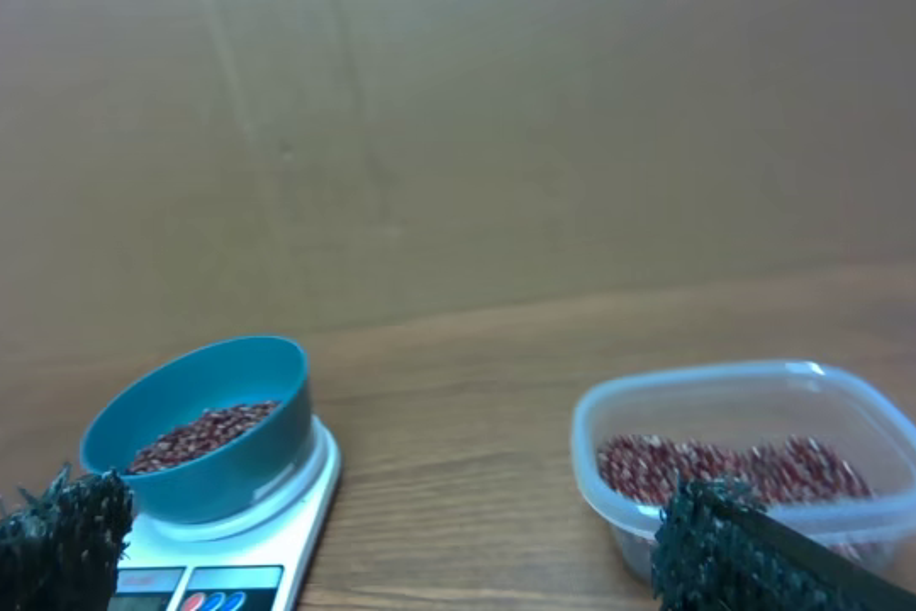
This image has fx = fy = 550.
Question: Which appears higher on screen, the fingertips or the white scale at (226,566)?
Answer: In the photo, the fingertips appear higher than the white scale at (226,566).

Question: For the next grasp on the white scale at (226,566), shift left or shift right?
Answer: Left, I think.

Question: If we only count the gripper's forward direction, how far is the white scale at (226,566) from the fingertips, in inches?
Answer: It's 7.2 inches.

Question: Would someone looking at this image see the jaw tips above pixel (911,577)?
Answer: Yes.

